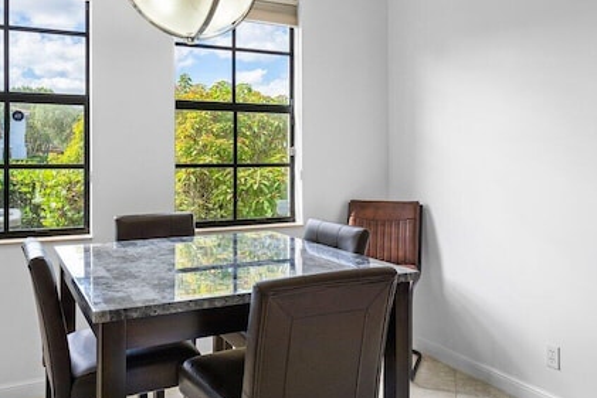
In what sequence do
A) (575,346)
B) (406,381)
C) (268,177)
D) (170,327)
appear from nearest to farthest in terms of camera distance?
1. (170,327)
2. (406,381)
3. (575,346)
4. (268,177)

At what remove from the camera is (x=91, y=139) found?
2.92 metres

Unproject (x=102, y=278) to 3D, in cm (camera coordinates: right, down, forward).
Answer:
(-64, 26, 175)

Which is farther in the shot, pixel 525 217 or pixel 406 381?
pixel 525 217

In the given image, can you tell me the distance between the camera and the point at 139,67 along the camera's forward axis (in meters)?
3.03

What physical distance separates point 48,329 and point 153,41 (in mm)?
1929

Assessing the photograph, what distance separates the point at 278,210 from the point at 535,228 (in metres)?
1.53

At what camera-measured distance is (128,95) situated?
118 inches

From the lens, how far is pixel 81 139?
9.73ft

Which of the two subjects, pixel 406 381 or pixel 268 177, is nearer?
pixel 406 381

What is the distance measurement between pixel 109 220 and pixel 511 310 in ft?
7.43

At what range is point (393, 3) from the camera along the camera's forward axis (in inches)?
151

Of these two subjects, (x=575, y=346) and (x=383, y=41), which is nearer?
(x=575, y=346)

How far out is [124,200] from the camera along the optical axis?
3029 millimetres

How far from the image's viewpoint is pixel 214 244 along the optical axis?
242cm

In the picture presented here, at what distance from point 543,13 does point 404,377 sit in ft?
6.56

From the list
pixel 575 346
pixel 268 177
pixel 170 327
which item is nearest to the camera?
pixel 170 327

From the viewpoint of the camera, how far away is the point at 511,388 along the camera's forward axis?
123 inches

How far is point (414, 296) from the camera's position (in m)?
3.80

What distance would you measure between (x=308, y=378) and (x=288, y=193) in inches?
88.4

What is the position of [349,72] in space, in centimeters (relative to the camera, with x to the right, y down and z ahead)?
(35, -88, 377)

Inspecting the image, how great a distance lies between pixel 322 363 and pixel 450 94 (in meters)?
2.36

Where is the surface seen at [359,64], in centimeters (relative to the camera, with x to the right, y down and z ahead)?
(42, -94, 381)
